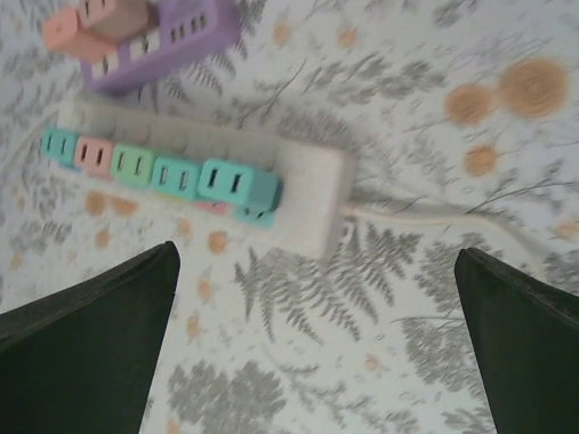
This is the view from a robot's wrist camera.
<question>How far is the strip at column 310, row 187 from me, looking through this camera? Roughly is fine.</question>
<answer>31 cm</answer>
<question>I want to know how far the spot at pixel column 473, row 313 is from the camera. Roughly is fine.</question>
<answer>13 cm</answer>
<question>Need depth of the spot at pixel column 120, row 403 from the camera. Roughly is fine.</question>
<answer>11 cm</answer>
